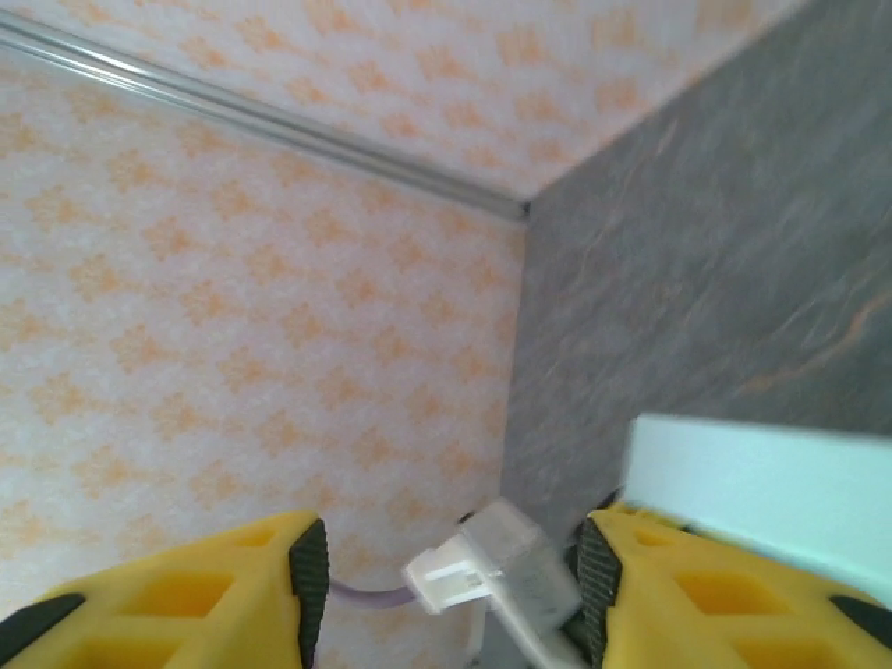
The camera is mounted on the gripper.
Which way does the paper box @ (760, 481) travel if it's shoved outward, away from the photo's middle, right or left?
right
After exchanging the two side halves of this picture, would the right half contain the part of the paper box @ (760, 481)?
no
